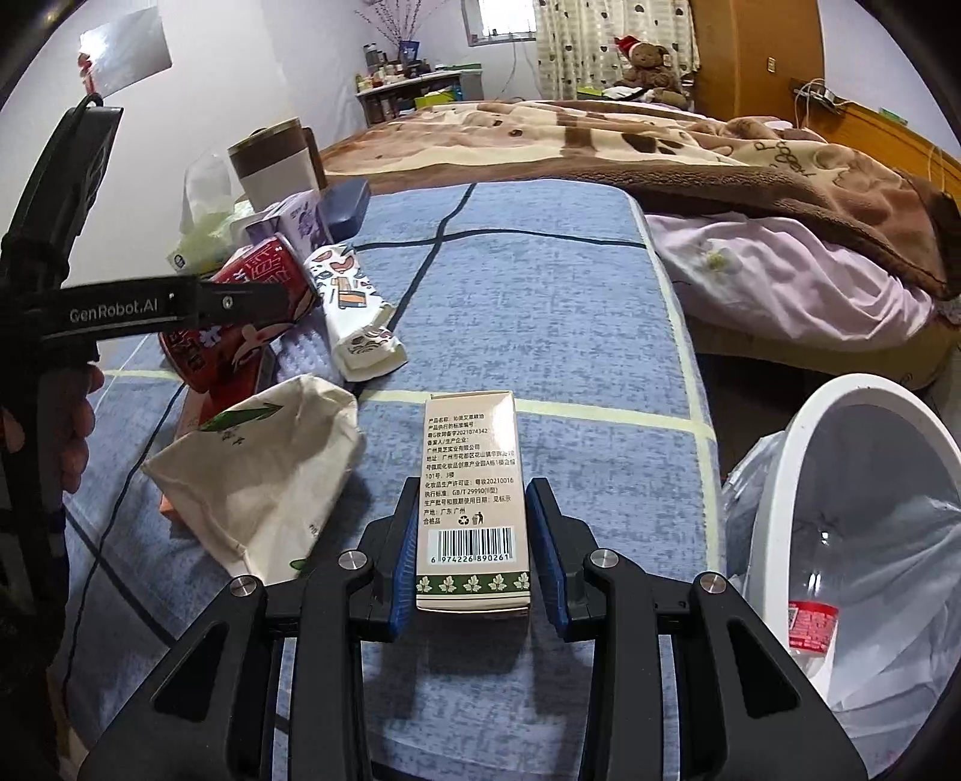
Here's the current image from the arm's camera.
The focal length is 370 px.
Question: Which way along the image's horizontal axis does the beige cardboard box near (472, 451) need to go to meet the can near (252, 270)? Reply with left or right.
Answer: Left.

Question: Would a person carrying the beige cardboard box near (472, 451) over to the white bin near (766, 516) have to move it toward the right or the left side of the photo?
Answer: Right.

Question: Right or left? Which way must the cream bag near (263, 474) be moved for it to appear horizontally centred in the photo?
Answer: Right.

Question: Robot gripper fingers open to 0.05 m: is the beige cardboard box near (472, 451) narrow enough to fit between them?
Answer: Yes.

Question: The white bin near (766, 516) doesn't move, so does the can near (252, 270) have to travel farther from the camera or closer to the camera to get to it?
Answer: Closer.

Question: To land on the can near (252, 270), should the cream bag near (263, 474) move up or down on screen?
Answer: Up.

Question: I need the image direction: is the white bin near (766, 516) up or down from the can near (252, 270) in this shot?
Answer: Down.

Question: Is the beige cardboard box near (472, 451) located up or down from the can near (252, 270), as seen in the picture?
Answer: Down.

